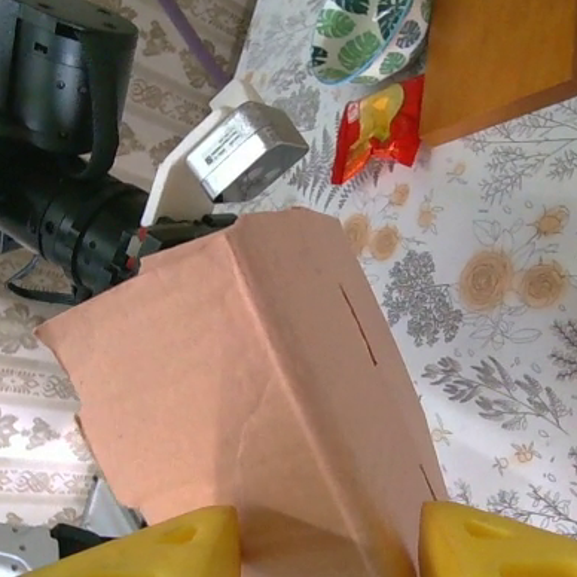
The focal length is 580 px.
**If we keep only the pixel columns to the left of the wooden block located at 507,48's center, is the red snack packet located at 379,127's center kept?**
yes

**If you cut the photo vertically between the wooden block located at 507,48 and the red snack packet located at 379,127, would the red snack packet located at 379,127 be on the right-hand piece?**
no

